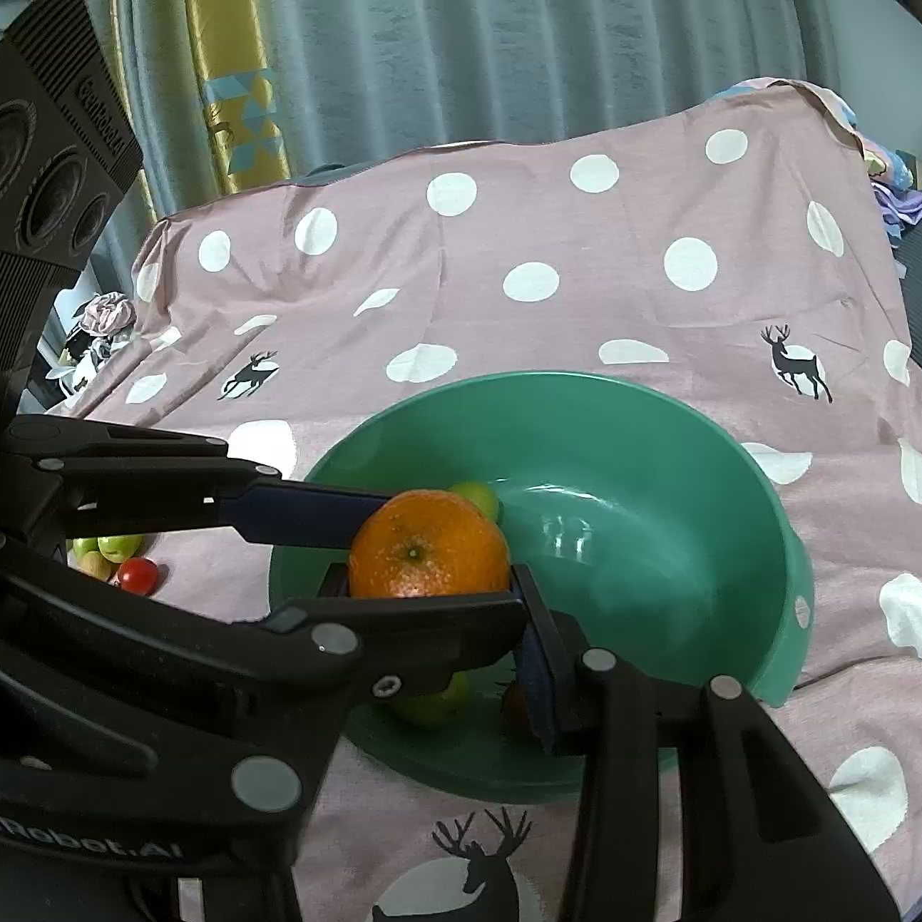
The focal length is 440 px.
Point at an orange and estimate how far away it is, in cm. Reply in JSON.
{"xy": [428, 542], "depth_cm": 10.0}
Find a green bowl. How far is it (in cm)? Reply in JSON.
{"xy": [650, 529], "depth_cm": 21.8}
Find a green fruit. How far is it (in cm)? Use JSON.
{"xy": [436, 709], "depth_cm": 14.9}
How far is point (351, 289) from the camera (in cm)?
58.3
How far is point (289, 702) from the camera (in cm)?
4.9
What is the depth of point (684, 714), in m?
0.062
